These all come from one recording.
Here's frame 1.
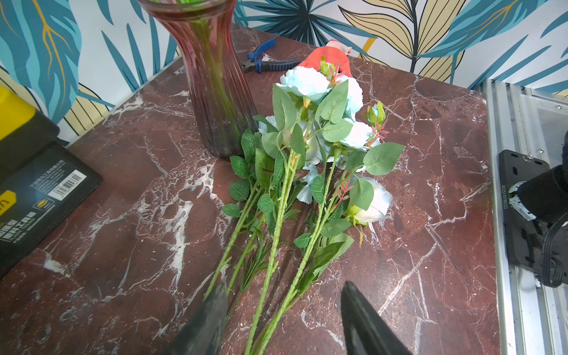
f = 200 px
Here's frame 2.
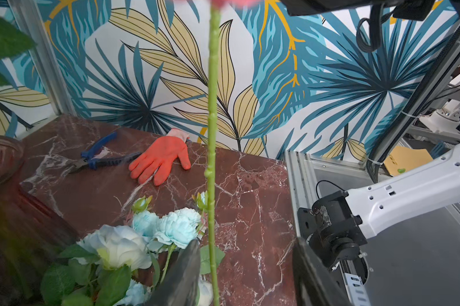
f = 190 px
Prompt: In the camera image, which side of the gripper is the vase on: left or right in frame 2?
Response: left

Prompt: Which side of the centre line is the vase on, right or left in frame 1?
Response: left

